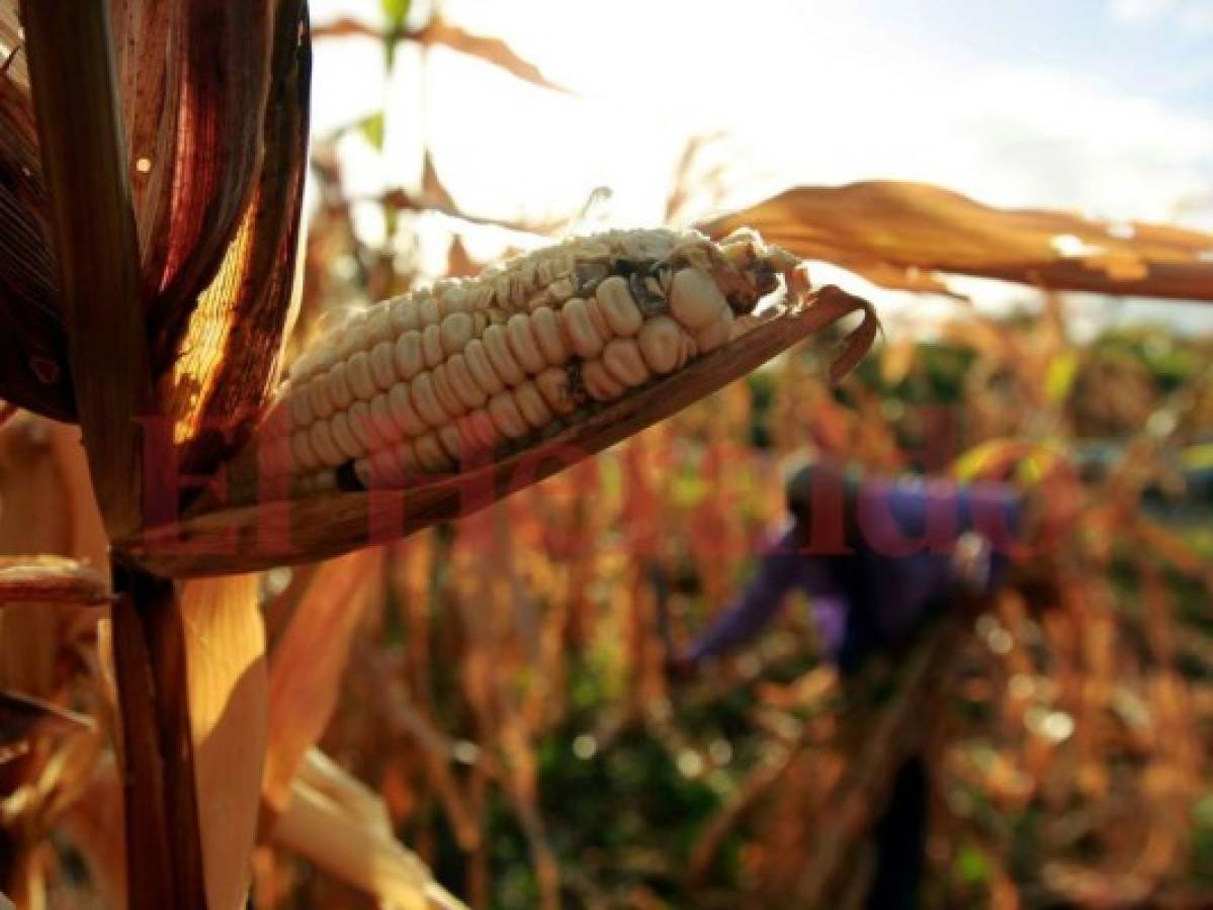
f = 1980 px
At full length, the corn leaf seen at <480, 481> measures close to 18.4 centimetres.
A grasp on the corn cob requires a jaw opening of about 4.0 centimetres.
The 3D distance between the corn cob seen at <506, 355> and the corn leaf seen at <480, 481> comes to 3.3 centimetres.
